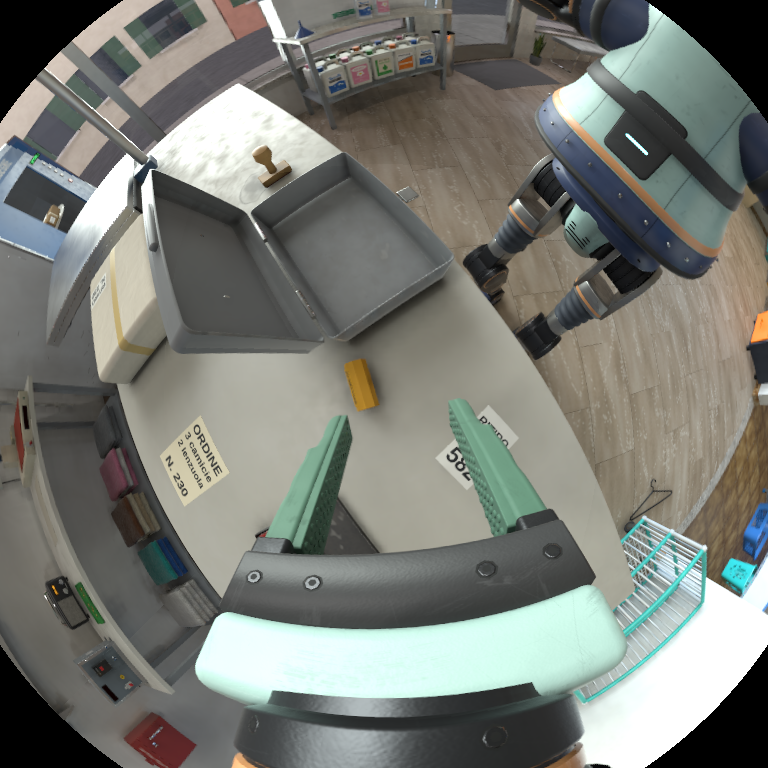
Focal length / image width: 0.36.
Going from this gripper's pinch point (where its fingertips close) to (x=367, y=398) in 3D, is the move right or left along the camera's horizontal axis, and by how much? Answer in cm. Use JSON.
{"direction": "left", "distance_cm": 2.8}

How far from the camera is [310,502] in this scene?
0.302 feet

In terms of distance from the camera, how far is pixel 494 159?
1253 millimetres

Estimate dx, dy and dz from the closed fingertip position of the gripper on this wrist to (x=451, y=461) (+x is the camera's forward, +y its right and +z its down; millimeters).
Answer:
(152, 71, 71)

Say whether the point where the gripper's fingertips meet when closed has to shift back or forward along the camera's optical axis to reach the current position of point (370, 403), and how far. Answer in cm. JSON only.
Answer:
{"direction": "forward", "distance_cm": 14.4}

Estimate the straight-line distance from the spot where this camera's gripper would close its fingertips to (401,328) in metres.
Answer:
0.193

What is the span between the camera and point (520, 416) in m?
0.313

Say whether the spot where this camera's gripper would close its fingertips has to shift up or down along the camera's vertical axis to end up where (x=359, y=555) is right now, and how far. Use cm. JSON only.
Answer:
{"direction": "down", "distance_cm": 1.8}

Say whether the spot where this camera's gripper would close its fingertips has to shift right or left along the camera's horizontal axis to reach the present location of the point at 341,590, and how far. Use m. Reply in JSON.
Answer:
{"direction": "left", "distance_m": 0.018}

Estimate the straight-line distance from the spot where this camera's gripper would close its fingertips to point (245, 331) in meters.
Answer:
0.158

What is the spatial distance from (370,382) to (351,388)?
23 millimetres

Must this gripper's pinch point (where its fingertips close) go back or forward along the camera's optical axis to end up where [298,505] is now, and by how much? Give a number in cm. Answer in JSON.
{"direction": "back", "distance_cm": 7.7}

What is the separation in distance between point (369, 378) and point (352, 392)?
0.083 feet

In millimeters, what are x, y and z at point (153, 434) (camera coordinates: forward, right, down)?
(377, -413, 90)

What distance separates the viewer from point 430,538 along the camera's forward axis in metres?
0.315

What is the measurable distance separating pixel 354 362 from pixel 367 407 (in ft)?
0.173

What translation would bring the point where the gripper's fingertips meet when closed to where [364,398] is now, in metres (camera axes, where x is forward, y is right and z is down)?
(0.143, -0.031, -0.006)

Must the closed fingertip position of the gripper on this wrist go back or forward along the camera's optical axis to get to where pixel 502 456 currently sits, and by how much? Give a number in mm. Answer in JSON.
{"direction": "back", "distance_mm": 69}

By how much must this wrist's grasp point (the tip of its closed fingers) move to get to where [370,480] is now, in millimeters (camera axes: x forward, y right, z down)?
(163, -26, 97)

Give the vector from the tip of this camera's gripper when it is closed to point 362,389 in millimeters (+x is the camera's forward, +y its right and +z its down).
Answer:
(144, -33, -16)
